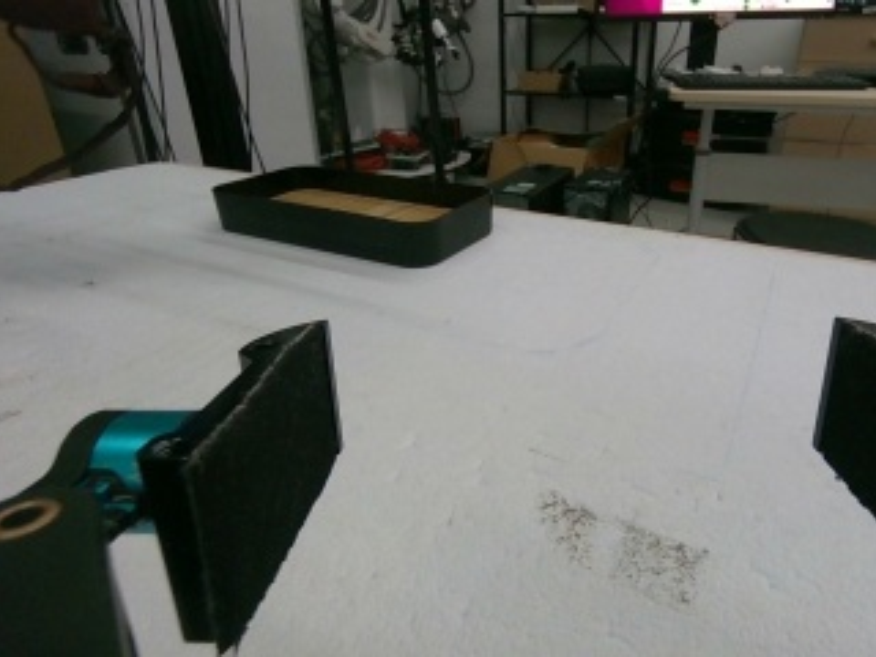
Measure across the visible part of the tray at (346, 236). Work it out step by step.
True size ≈ 19.9 cm
Edges: (216, 200), (488, 231)
Size in the image = √((488 − 216)² + (231 − 200)²) = 274 px
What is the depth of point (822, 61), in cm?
209.5
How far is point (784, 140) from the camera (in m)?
2.33
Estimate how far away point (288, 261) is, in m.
0.38
